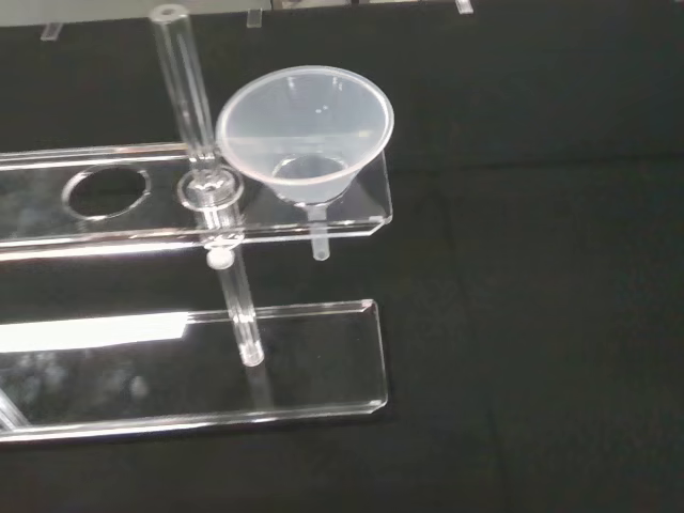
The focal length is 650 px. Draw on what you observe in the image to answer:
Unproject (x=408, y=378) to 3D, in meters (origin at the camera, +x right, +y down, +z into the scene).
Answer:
(0.047, 0.091, 0.487)

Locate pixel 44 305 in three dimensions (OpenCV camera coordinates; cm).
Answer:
(-24.6, 3.9, 54.0)

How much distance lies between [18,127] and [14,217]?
0.403 meters

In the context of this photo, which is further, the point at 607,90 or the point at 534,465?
the point at 607,90

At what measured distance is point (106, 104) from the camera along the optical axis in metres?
0.723

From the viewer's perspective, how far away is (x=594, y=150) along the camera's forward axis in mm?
656

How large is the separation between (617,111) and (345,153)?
0.454m

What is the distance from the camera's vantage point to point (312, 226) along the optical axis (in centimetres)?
33.9

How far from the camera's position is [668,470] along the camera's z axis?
0.437 m

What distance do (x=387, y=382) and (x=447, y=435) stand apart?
0.057m

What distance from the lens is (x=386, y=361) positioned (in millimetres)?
496

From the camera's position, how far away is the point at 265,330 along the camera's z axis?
1.694 ft

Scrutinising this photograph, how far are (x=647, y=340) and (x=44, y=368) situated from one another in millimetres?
459

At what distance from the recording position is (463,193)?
24.33 inches

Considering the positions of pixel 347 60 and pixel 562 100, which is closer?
pixel 562 100

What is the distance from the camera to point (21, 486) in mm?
439
